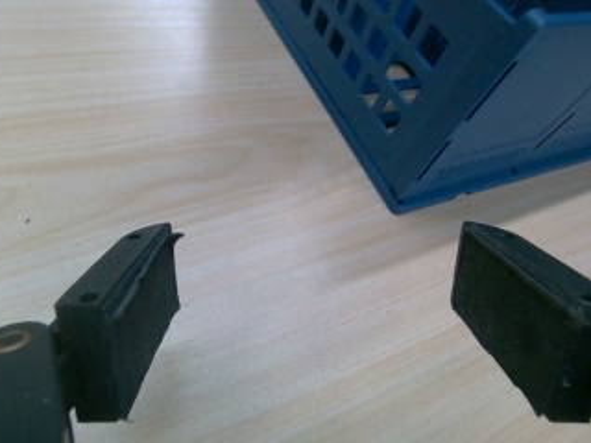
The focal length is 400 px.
**What depth does the camera see the spot at (246,294) at? Tell me briefly.**
15.1 centimetres from the camera.

**What depth does the camera see the spot at (78,392) at? Tell me briefly.**
6.4 centimetres from the camera.

**What depth does the camera see the spot at (261,54) at? Tell me briefly.**
23.1 centimetres from the camera.

**What depth does the camera see the spot at (292,58) at? Tell me briefly.**
23.7 centimetres from the camera.

